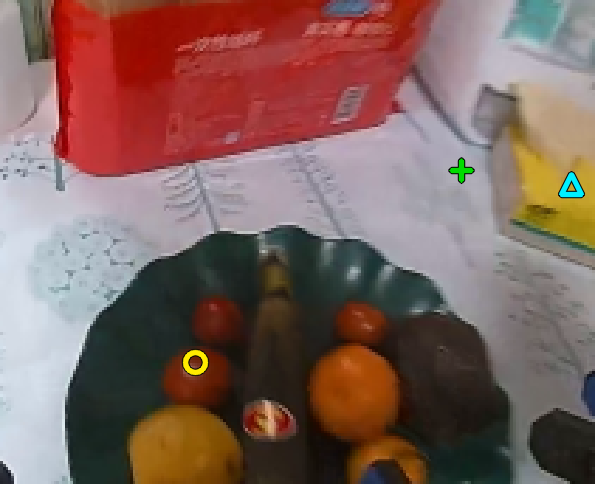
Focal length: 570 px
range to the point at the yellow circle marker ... 28 centimetres
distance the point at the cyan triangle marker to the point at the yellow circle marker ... 32 centimetres
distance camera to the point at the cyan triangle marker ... 41 centimetres
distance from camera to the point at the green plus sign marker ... 49 centimetres
